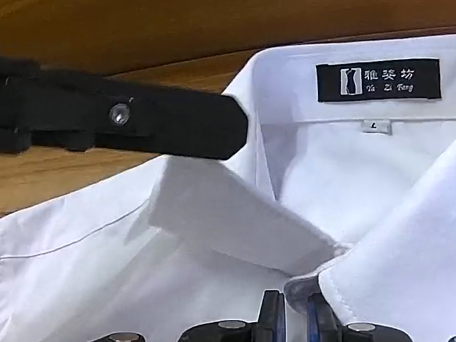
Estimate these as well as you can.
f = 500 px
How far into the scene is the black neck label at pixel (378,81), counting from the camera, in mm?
Its depth is about 192 millimetres.
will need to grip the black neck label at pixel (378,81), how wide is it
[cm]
Around 1.6 centimetres across.
